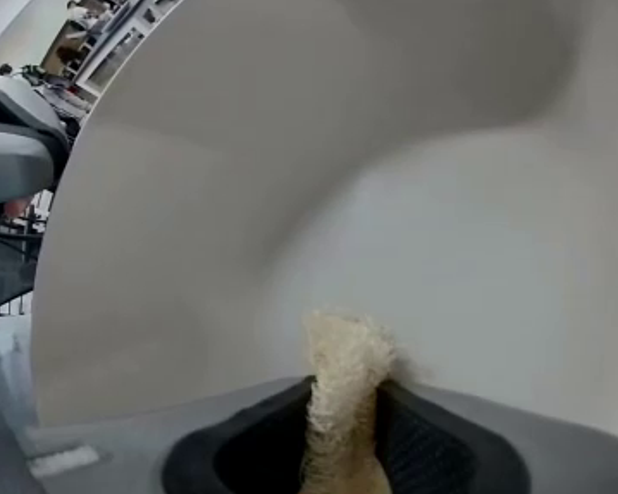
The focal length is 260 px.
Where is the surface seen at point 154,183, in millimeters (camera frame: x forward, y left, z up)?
(123, 79, 32)

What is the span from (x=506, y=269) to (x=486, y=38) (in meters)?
0.11

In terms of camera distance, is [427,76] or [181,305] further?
[181,305]

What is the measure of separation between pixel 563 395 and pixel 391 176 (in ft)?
0.41

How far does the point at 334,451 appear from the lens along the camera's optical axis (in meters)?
0.10

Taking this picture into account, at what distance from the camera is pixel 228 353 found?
138 mm

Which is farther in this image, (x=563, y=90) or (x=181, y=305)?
(x=181, y=305)

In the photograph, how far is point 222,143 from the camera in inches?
4.98

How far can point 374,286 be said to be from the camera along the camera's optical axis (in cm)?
11.5

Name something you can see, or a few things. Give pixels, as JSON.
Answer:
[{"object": "sponge", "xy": [346, 355]}]

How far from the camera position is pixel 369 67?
11.3cm

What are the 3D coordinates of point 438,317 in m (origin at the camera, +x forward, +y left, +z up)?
(0.099, -0.054, -0.030)

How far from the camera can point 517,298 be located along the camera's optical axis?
0.08 m

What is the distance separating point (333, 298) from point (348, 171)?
2.55 inches

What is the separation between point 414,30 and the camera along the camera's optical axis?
0.318 feet

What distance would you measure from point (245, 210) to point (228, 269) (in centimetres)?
3.3

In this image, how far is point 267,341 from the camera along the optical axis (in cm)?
13.4
